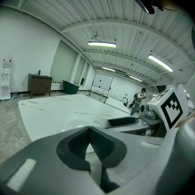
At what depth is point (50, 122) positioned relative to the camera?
0.179 meters

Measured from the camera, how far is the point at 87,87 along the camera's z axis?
5.023 metres

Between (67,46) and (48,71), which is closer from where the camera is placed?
(48,71)

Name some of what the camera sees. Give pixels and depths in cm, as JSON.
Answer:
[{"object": "plate", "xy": [73, 124], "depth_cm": 23.0}]

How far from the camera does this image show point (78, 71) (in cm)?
391.1

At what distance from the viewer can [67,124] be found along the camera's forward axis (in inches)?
8.48

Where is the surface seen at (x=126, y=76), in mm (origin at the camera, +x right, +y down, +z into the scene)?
(2453, -1760, 4538)

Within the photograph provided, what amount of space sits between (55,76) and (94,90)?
10.176 feet

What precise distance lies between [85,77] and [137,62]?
380.2 centimetres

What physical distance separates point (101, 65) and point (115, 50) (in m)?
2.257

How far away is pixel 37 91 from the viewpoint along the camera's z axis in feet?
4.282

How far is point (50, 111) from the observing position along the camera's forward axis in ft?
0.768

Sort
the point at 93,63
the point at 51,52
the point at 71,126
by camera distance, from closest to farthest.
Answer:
the point at 71,126 < the point at 51,52 < the point at 93,63

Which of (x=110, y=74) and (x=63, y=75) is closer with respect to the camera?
(x=63, y=75)

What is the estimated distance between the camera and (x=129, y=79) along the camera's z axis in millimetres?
4454

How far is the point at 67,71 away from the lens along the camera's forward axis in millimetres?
3014

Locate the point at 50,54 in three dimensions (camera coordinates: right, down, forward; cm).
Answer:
(-184.2, -177.9, 153.0)

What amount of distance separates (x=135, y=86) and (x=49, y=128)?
562.4 cm
